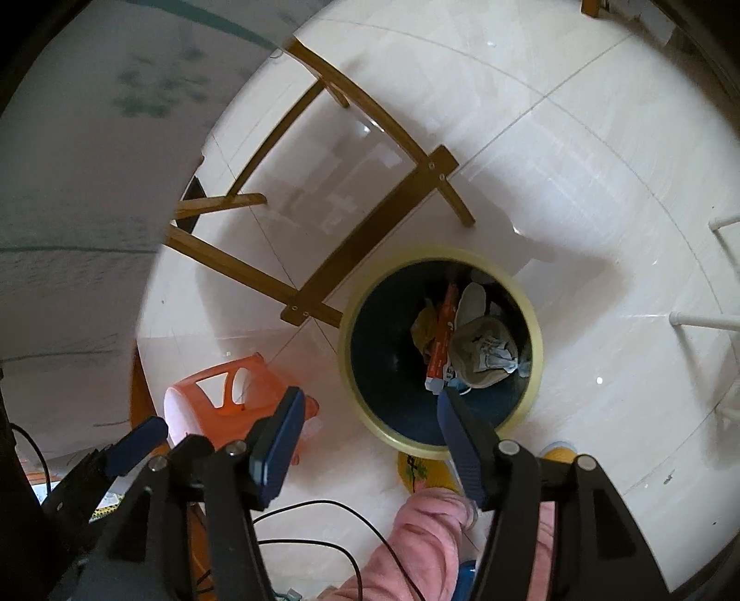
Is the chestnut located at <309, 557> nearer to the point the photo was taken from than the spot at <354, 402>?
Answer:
chestnut not visible
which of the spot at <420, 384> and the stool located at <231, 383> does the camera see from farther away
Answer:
stool located at <231, 383>
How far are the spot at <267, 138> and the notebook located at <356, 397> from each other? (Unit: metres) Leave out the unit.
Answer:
notebook not visible
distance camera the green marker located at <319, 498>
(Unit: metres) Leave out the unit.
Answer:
green marker not found
